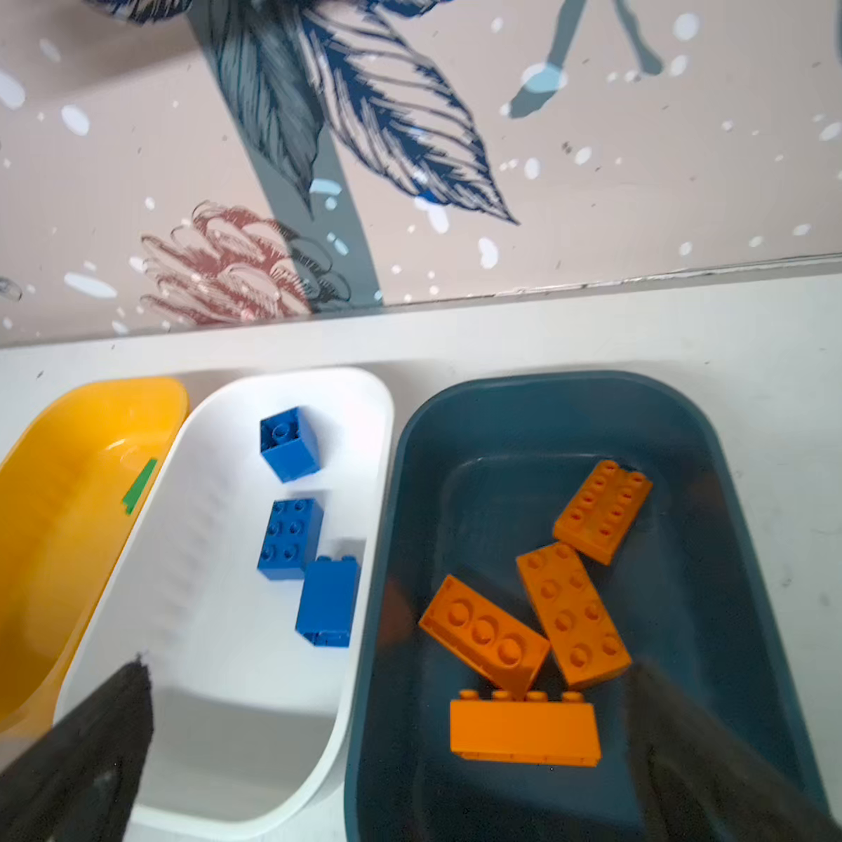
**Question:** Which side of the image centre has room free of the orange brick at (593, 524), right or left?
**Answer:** left

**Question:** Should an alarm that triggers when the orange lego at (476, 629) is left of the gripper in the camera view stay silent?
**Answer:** yes

